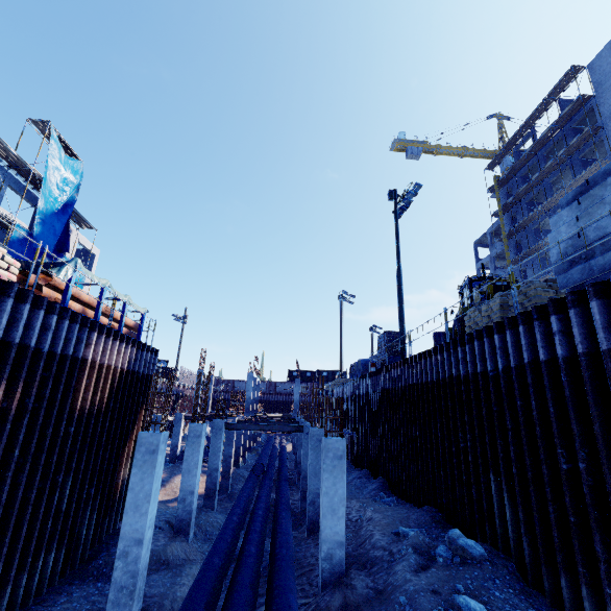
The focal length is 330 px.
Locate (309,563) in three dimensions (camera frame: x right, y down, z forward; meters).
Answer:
(0.13, 8.12, 10.70)

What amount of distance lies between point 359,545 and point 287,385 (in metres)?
55.5

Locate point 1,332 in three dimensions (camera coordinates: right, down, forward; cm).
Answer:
(-650, 56, 727)

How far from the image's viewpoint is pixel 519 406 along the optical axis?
794cm

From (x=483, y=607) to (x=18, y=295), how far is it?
11741 mm

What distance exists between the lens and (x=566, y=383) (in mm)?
6625

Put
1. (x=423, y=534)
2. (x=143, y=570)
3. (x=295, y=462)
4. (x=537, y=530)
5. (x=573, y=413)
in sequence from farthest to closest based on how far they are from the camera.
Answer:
(x=295, y=462) > (x=423, y=534) > (x=143, y=570) > (x=537, y=530) > (x=573, y=413)

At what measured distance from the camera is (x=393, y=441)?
17.0 meters

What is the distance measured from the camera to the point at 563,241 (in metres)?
7.69

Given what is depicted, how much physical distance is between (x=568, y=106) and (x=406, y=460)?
133ft

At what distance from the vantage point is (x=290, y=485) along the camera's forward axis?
25190 millimetres

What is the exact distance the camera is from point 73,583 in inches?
388

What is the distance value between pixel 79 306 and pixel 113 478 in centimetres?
653

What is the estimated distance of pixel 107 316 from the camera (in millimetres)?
13255

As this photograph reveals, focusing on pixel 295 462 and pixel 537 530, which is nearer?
pixel 537 530

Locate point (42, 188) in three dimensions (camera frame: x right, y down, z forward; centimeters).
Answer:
(-1769, -791, 2258)

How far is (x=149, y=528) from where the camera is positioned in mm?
8714

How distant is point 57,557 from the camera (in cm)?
982

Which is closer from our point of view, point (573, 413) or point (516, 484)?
point (573, 413)

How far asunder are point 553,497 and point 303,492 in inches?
532

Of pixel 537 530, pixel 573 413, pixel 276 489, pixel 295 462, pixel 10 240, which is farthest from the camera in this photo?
pixel 295 462

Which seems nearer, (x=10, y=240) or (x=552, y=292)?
(x=552, y=292)

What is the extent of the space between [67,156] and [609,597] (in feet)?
113
